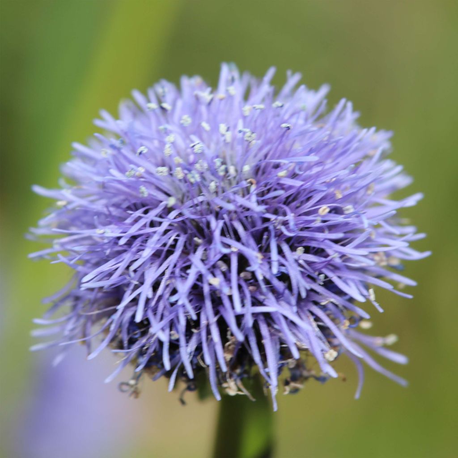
How far away does the purple floret seen at (229, 235) sit from the point where this was shot, in cm? Answer in JSON.
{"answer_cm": 4.1}

Estimate how far from the lens point (276, 286) is. (Unit: cm) Answer in JSON.
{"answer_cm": 4.0}

Under 6 cm from the camera, point (214, 184)? Answer in JSON.
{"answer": true}

Give the 3D distance separating the purple floret seen at (229, 235) and point (276, 286). (Unit: cm) Answer in JSON.
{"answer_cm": 0.4}

From this vantage point, how far off is point (182, 104), in cm? Answer in JSON.
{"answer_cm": 4.7}

Give an estimate of the distance between point (182, 104) and point (257, 144). (Unit: cm) Answer in JSON.
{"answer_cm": 0.7}

Estimate how far from the lens point (257, 144) is. (Unit: cm) Answer in JSON.
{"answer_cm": 4.2}

